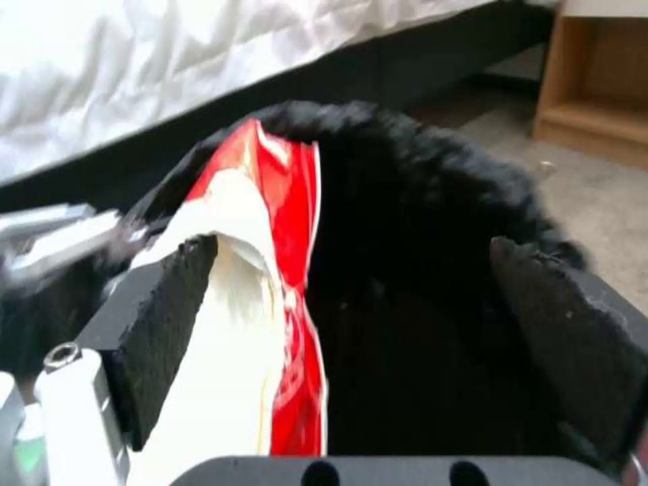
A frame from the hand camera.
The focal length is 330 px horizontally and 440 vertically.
depth of the point at (231,167)
Measure in inches.
5.1 inches
From this vantage point, how far off is the scale at pixel (217,203)? Measure in inches.
I don't see any scale in this image.
Find the bin. Give the pixel, then the depth in inches.
(418,175), 8.2 inches
